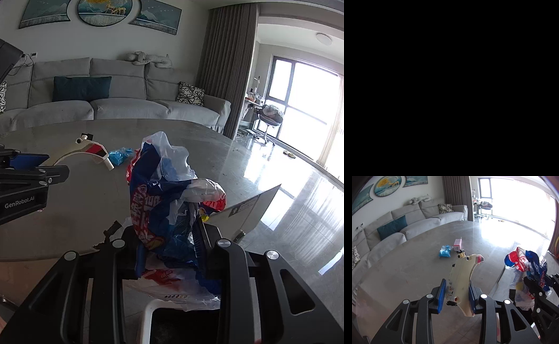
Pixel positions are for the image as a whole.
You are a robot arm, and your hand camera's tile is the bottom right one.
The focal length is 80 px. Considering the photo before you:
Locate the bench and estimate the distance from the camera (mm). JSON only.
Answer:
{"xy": [404, 269], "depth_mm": 305}

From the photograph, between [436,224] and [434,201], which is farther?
[434,201]

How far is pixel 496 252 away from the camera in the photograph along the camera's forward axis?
0.333 m

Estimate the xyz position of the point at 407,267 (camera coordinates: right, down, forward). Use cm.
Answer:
(-21.9, 2.5, 30.8)

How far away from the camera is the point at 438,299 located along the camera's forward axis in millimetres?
72

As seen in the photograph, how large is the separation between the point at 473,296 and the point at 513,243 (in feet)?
1.563

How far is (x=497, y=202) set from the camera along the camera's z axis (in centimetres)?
254.8

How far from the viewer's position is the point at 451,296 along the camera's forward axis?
3.48 inches

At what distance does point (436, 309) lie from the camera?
0.062 m

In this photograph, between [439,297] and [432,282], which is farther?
[432,282]

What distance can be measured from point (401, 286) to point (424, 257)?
17.3cm

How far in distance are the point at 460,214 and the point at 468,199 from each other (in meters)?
0.644

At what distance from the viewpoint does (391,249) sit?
87.3 cm

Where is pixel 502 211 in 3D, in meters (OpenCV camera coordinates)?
(2.202, -2.426, 2.727)

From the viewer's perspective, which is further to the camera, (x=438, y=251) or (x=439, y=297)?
(x=438, y=251)

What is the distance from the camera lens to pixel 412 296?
0.676ft

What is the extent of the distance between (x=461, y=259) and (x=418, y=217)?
198.2 centimetres

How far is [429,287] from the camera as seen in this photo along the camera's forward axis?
0.231 metres
